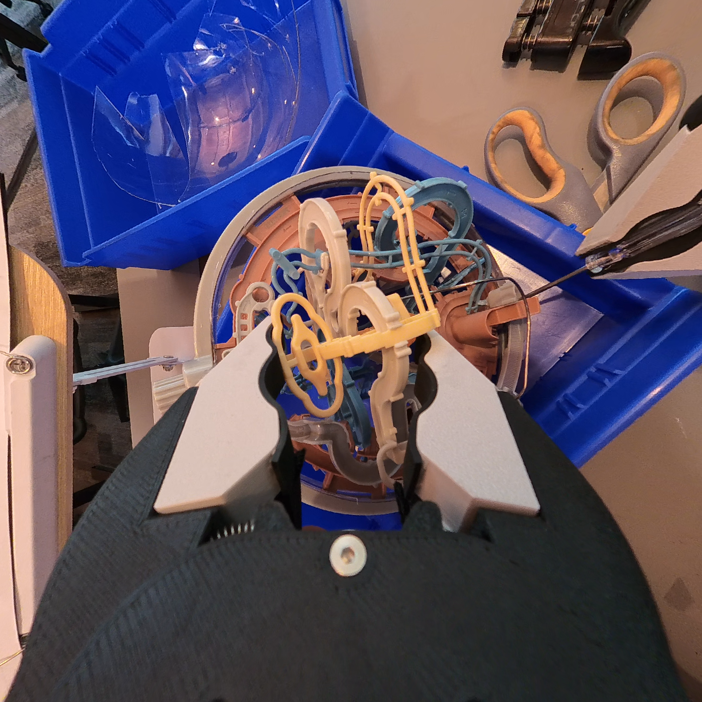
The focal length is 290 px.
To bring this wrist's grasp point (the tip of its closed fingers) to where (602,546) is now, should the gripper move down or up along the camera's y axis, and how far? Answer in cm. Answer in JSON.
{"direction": "down", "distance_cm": 5.1}

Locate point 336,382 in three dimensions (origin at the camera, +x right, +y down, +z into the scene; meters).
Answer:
(-0.006, 0.013, 0.118)

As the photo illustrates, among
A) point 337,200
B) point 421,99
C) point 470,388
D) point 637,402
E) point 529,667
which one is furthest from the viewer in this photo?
point 421,99

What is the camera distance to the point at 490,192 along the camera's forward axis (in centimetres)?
18.5

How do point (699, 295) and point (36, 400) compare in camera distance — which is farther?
point (36, 400)

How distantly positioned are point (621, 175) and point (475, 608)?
0.880 feet

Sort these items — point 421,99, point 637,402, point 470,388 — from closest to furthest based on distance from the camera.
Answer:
point 470,388, point 637,402, point 421,99

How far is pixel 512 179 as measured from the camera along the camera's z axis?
0.223 metres

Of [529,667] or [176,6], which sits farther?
[176,6]

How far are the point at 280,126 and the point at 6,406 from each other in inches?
11.43

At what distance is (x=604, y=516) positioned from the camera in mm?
58

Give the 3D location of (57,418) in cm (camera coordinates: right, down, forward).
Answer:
(-20.1, 4.6, 20.2)

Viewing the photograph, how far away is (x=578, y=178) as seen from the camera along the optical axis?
7.82 inches

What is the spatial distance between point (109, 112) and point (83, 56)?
0.057 m

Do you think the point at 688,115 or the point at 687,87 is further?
the point at 687,87

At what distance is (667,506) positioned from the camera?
0.203 m

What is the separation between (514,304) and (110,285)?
6.820ft

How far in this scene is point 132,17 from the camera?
26.9 centimetres

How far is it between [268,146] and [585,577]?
335 millimetres

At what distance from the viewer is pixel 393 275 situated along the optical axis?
0.188m

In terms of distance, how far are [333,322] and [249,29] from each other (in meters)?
0.314

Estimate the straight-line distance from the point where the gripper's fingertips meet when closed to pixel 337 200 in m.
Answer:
0.082

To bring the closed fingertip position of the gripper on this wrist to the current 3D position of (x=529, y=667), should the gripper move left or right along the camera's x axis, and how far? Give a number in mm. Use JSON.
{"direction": "right", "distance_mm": 23}

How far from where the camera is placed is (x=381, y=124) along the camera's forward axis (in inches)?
7.69

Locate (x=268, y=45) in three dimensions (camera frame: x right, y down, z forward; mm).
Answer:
(-74, -272, 263)

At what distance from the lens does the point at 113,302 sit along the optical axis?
1546mm

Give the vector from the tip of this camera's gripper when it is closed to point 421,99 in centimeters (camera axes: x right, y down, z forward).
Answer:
(5.8, -19.3, 9.3)
